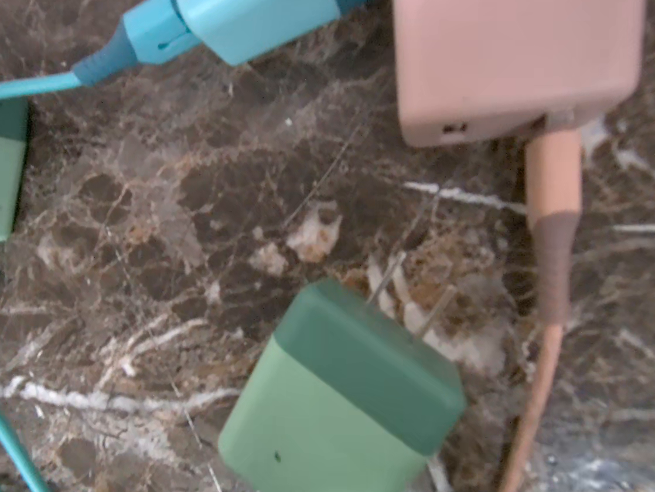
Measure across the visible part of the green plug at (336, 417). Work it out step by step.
True size ≈ 4.0 cm
Opposite edges: (259, 361), (415, 476)
Apparent size = sqrt((415 - 259)^2 + (476 - 361)^2) = 194 px
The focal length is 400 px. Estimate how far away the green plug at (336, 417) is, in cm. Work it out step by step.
Distance from the camera = focal length * true size / apparent size = 400 * 4.0 / 194 = 8.2 cm
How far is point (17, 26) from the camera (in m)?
0.127
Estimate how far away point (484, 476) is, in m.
0.102
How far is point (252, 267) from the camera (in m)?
0.113
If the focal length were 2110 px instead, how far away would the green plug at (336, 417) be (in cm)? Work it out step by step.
Distance from the camera = focal length * true size / apparent size = 2110 * 4.0 / 194 = 43.5 cm
